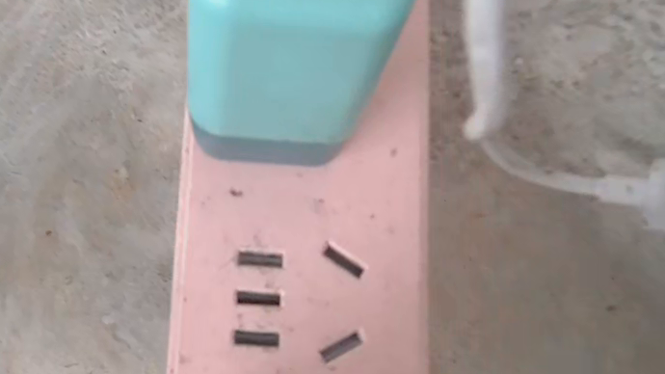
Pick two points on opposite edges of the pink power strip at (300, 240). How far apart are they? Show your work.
Actual size ≈ 4.2 cm
Opposite edges: (177, 240), (426, 240)
Size in pixels = 426 - 177 = 249 px
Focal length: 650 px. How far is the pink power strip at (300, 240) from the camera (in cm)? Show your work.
Depth = focal length · actual size / size in pixels = 650 · 4.2 / 249 = 11.0 cm
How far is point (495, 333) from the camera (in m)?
0.144
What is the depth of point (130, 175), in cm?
21.7
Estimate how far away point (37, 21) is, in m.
0.256
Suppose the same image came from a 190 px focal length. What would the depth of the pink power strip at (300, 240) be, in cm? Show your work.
Depth = focal length · actual size / size in pixels = 190 · 4.2 / 249 = 3.2 cm
